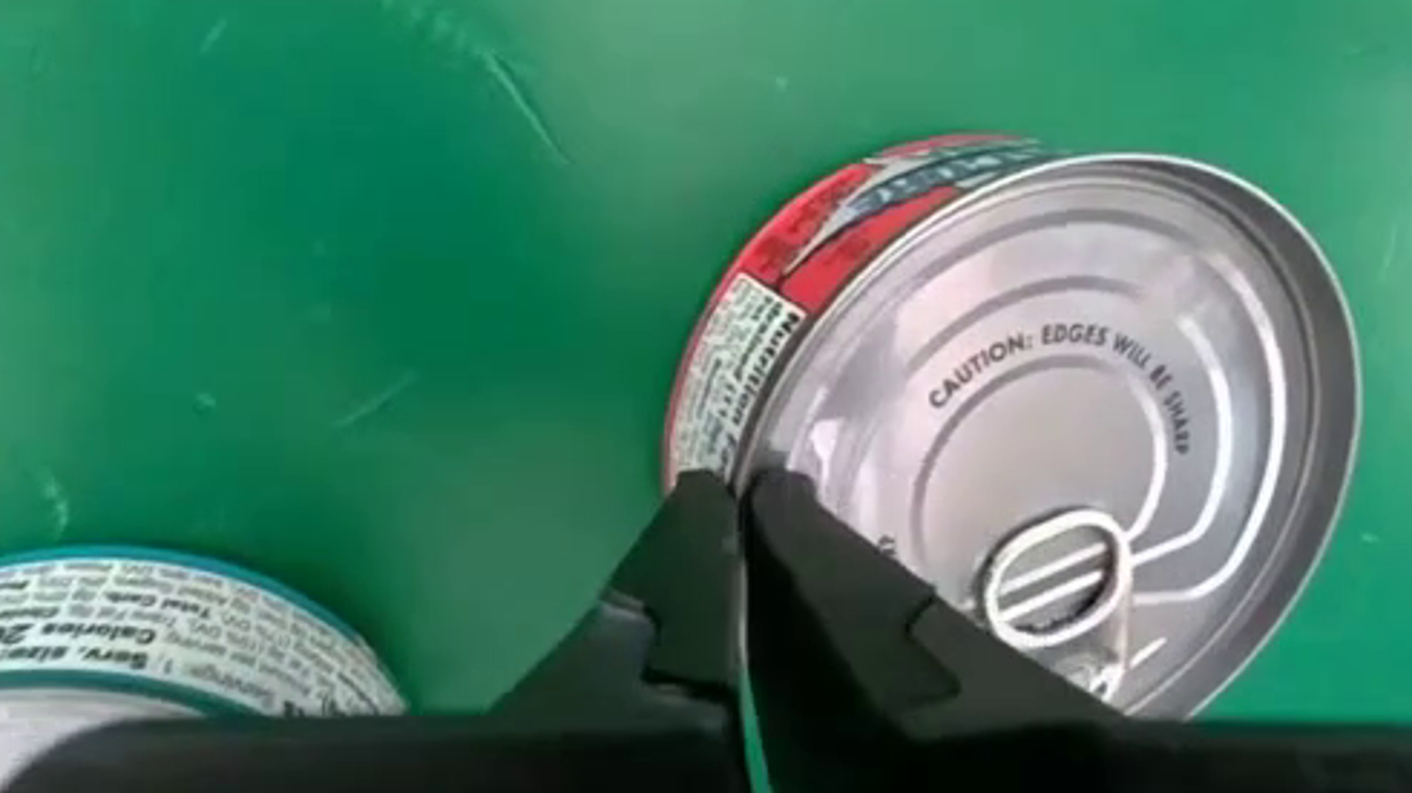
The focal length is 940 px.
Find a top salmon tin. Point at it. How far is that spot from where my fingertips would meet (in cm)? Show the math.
Where the fingertips would meet: at (744, 519), depth ~ 10.9 cm
Top salmon tin: at (1028, 340), depth ~ 10.8 cm
Ahead = object depth - fingertip depth = 10.8 - 10.9 = -0.1 cm
Right of the fingertips ~ 3.3 cm
Down from the fingertips ~ -2.1 cm
Straight-line distance = sqrt(ahead**2 + right**2 + down**2) = sqrt((-0.1)**2 + 3.3**2 + (-2.1)**2) = 3.9 cm
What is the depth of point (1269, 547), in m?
0.127
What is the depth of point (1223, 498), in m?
0.122
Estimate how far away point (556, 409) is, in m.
0.130
